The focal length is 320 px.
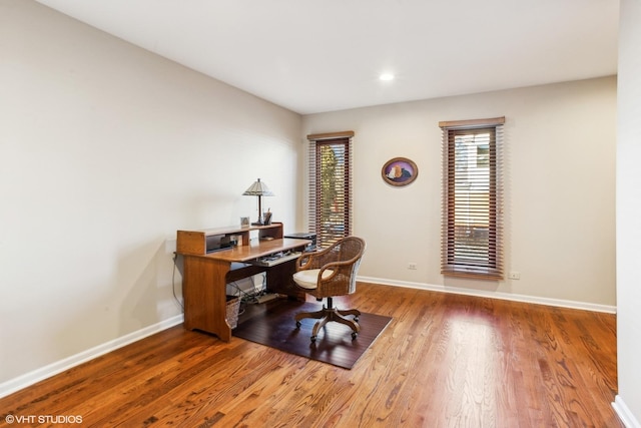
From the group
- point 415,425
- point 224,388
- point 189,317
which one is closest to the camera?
point 415,425

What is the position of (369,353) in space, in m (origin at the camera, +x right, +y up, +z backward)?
(0.41, -1.18, -2.68)

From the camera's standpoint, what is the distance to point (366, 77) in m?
3.62

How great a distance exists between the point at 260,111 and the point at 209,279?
250 cm

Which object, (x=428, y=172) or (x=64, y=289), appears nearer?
(x=64, y=289)

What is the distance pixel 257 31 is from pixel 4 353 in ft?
9.69

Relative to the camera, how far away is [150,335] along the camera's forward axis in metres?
3.01

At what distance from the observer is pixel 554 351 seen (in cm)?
270

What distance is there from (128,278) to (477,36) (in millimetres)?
3706

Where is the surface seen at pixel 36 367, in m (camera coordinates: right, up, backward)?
(-2.03, -1.09, -2.26)

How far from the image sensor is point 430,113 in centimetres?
444

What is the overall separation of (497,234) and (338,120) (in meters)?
2.85

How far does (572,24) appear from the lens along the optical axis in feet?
8.20

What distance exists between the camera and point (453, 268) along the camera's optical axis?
4336mm

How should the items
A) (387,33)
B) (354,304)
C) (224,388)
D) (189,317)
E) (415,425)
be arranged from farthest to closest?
(354,304), (189,317), (387,33), (224,388), (415,425)

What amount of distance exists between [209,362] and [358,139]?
3.67 metres

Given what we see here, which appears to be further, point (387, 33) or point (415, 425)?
point (387, 33)

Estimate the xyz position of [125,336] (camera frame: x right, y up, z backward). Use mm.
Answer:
(-1740, -1091, -2822)

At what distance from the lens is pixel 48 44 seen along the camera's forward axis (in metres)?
2.30

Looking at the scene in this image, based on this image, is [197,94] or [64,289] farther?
[197,94]

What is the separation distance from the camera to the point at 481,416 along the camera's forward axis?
6.25 ft

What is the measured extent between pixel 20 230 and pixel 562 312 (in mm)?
5161

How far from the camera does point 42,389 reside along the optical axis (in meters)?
2.16
